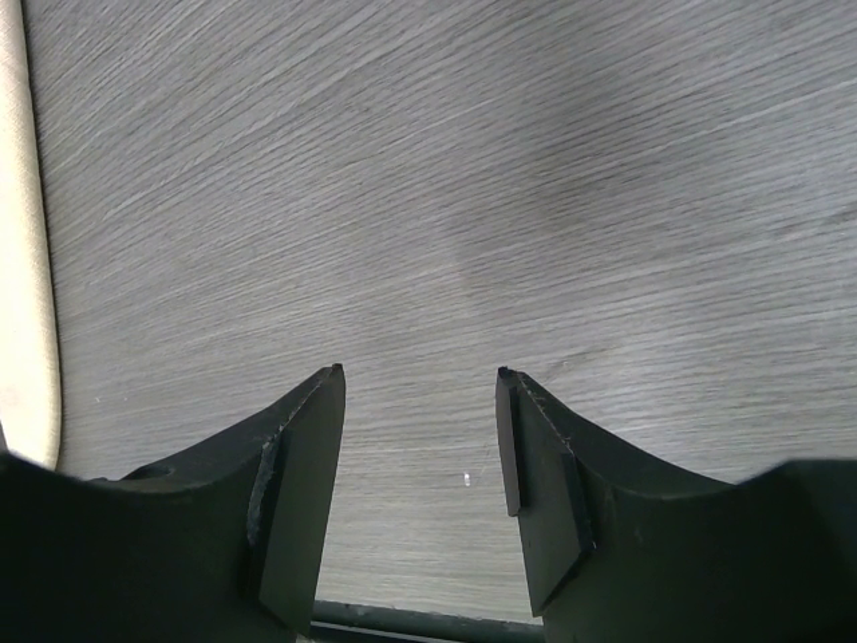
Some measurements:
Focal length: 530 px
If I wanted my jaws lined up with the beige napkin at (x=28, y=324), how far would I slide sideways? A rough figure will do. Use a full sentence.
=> Taken left-right from the claw, the beige napkin at (x=28, y=324) is located 28 centimeters to the left.
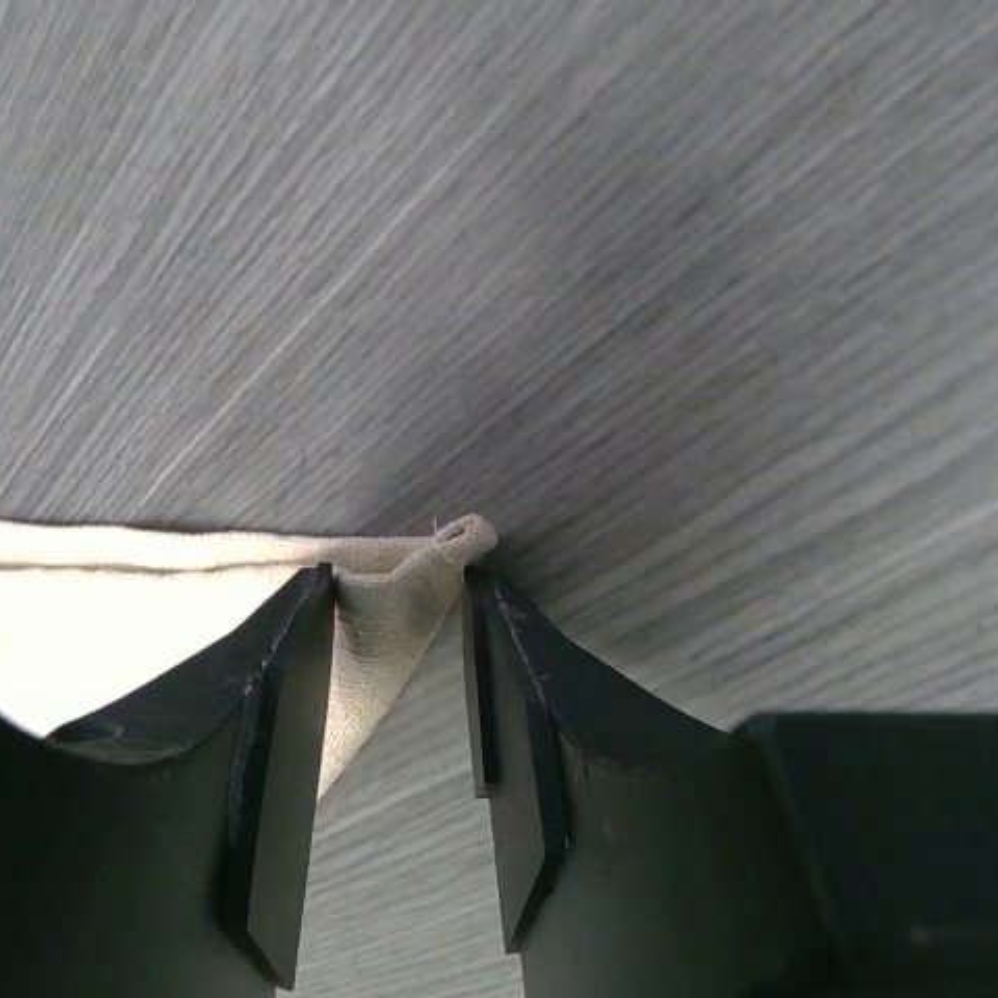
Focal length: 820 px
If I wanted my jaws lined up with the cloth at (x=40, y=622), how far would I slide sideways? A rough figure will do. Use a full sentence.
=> Taken left-right from the claw, the cloth at (x=40, y=622) is located 10 centimeters to the left.
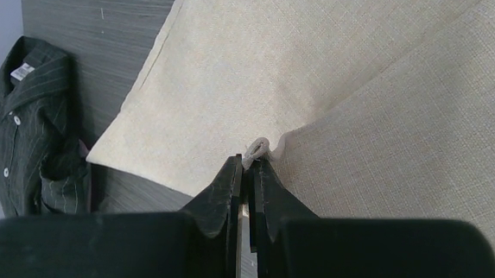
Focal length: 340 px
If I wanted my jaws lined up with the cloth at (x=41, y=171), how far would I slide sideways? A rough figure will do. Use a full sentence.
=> Taken left-right from the claw, the cloth at (x=41, y=171) is located 20 centimeters to the left.
